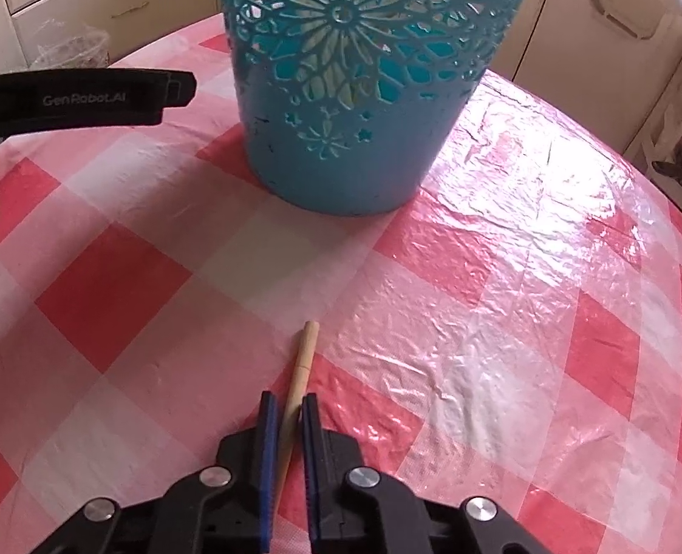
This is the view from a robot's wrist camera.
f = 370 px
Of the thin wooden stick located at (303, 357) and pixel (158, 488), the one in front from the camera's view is pixel (158, 488).
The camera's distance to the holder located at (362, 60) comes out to 106 millimeters.
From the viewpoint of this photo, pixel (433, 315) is 157 millimeters away.
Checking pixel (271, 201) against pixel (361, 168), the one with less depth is pixel (361, 168).
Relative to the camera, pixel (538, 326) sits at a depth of 164 millimeters.
